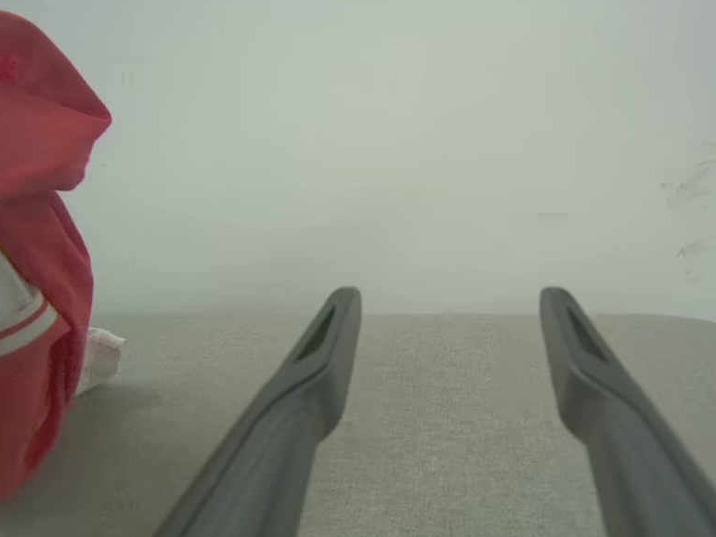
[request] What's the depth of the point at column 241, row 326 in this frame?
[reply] ~520 millimeters.
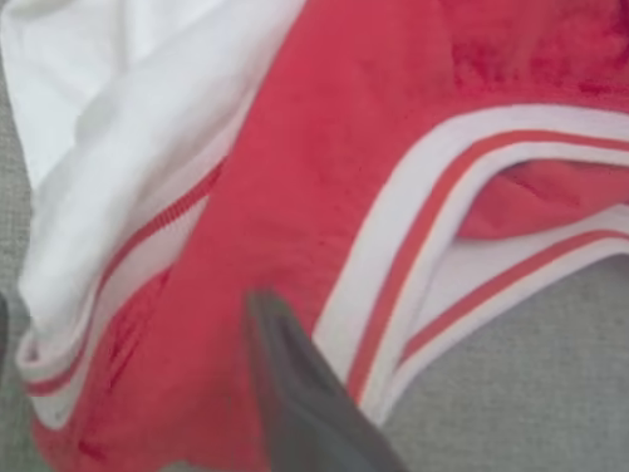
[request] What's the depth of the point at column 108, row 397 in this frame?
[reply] ~110 millimeters.
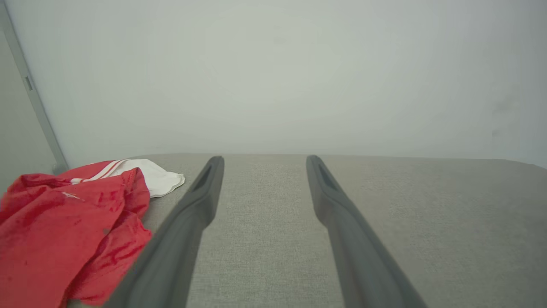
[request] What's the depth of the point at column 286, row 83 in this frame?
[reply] ~592 millimeters.
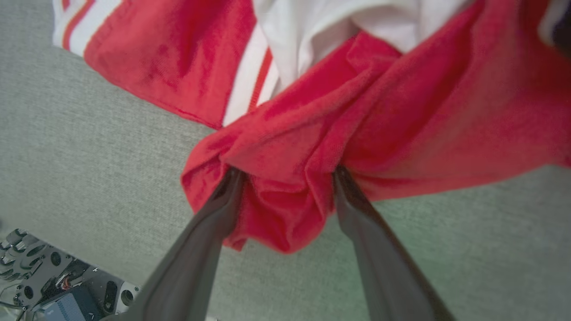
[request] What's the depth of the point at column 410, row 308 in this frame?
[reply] ~55 millimeters.
